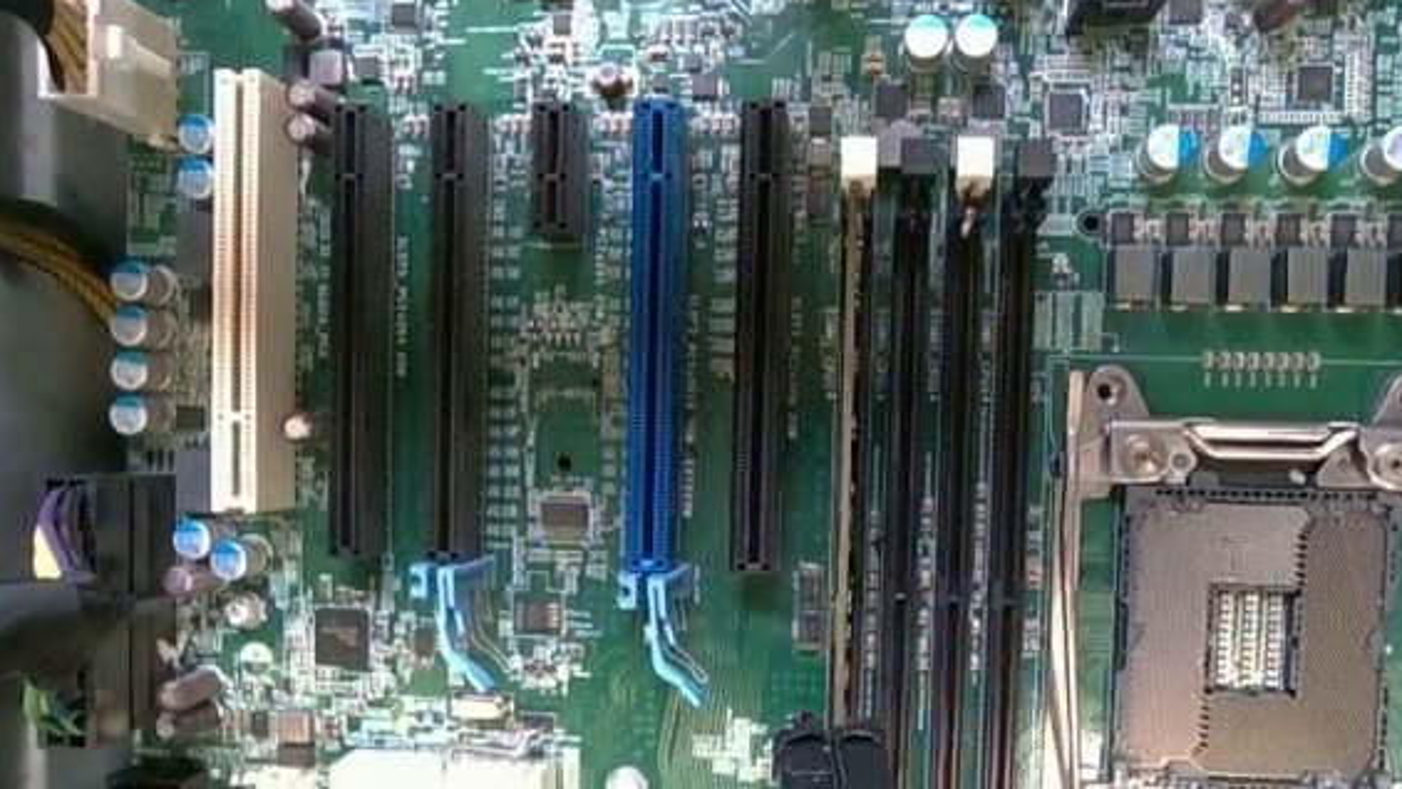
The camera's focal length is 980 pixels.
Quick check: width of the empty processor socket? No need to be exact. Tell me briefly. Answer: Maybe 2 in.
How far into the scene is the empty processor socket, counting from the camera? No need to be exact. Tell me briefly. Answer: The camera is 7 in from the empty processor socket.
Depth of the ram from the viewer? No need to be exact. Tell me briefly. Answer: The ram sits about 8 in away.
